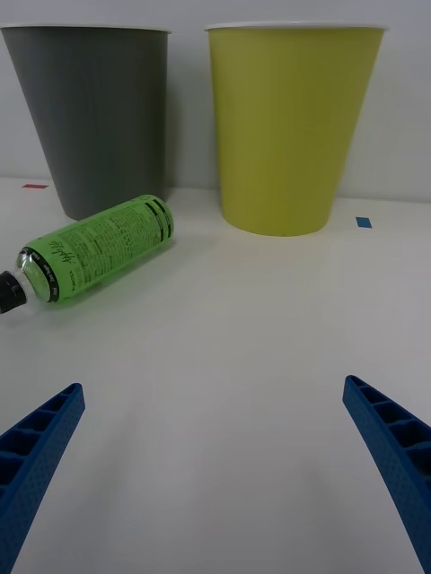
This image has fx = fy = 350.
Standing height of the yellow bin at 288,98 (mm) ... 224
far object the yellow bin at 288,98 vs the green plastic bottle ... yellow bin
